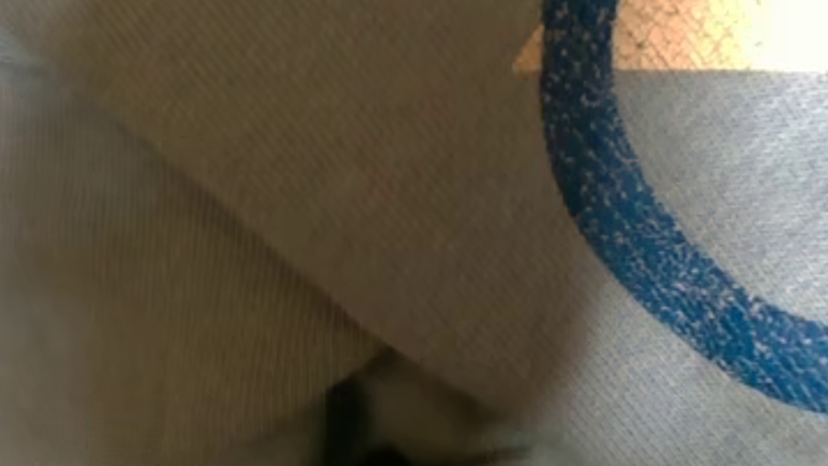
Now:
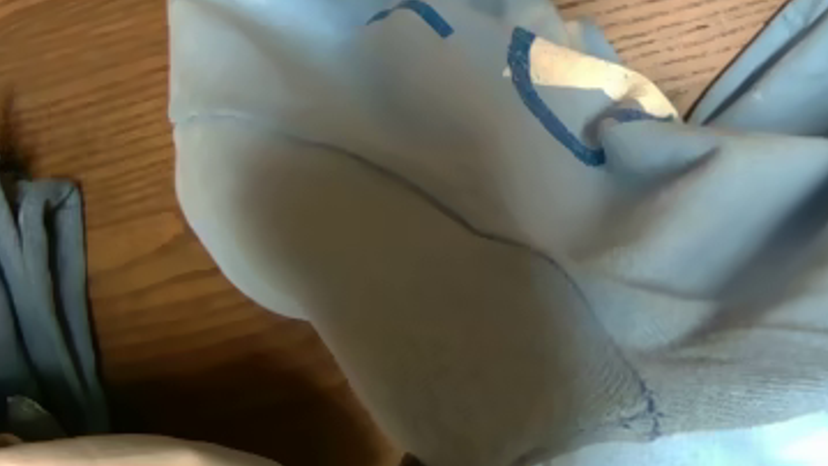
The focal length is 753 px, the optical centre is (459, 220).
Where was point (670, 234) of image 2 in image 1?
hidden
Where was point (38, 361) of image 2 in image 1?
out of view
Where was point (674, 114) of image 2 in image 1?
hidden
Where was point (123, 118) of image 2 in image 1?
out of view
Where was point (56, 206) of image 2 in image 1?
out of view
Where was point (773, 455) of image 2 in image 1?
out of view
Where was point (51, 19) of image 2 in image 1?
out of view
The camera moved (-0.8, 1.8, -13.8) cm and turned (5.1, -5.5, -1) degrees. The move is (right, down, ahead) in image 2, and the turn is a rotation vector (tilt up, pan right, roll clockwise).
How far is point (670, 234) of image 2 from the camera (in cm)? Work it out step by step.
Same point in image 1: hidden, so can't triangulate
Depth ≈ 24.1 cm
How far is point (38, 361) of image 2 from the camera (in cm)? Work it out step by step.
Same point in image 1: out of view, so can't triangulate
Depth ≈ 27.4 cm
